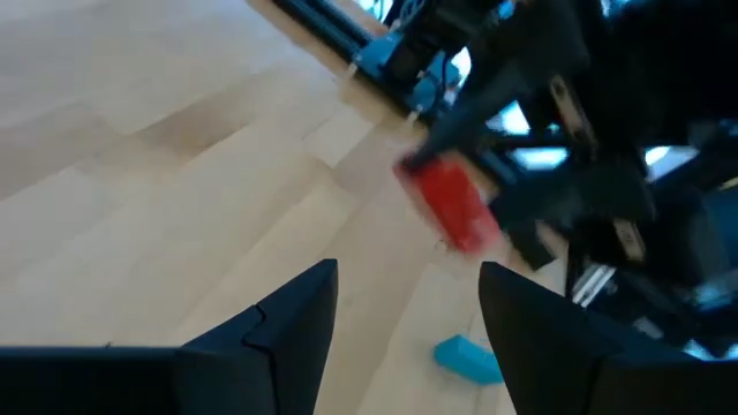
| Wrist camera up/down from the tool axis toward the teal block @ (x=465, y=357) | down |
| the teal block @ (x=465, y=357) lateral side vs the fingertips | right |
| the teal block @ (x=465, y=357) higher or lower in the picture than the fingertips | lower |
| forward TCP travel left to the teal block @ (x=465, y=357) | 16 centimetres |
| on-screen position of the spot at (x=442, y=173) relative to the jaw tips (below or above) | above |
